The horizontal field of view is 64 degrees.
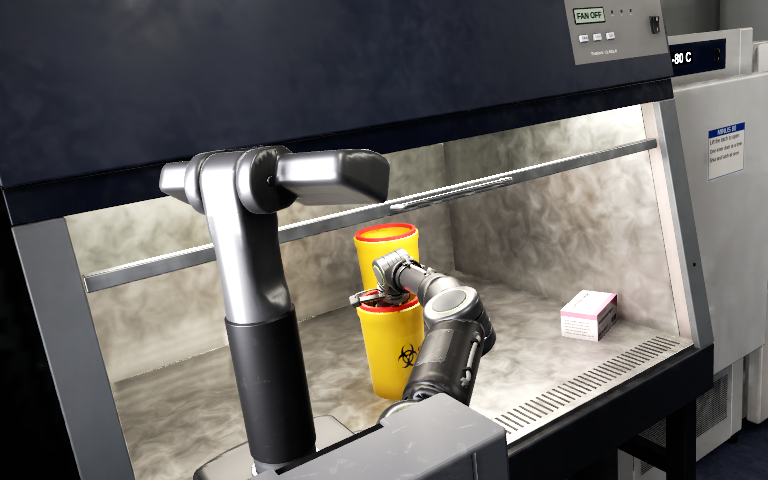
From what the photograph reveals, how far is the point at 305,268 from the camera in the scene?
1822mm

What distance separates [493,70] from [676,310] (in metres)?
0.762

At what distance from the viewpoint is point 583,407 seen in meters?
1.220

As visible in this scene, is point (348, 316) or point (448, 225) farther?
point (448, 225)

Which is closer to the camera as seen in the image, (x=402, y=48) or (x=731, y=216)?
(x=402, y=48)

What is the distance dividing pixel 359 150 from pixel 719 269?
5.783 ft

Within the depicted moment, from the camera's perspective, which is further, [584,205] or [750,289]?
[750,289]

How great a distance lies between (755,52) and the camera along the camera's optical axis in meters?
2.057

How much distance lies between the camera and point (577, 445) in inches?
47.37

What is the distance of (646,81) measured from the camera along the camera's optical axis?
131.5cm

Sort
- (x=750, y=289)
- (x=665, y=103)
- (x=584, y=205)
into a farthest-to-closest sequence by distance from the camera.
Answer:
(x=750, y=289), (x=584, y=205), (x=665, y=103)

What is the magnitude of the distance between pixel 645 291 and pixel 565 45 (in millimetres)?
656

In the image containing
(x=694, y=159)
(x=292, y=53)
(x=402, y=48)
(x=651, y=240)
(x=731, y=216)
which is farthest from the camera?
(x=731, y=216)

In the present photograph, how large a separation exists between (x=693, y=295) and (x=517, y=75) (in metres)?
0.679

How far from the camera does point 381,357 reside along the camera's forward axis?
1.296 metres

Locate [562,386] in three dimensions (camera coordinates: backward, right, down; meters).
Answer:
(-1.290, 0.375, 0.308)

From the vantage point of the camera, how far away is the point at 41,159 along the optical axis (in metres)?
0.730

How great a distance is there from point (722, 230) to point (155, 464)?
1.710 meters

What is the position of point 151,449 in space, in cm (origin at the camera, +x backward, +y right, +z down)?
(-124.4, -47.1, 42.4)

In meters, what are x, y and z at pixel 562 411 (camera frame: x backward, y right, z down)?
(-1.198, 0.348, 0.334)

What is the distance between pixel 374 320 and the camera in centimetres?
126.9

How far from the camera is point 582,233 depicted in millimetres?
1620

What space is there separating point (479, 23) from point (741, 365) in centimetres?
182.8
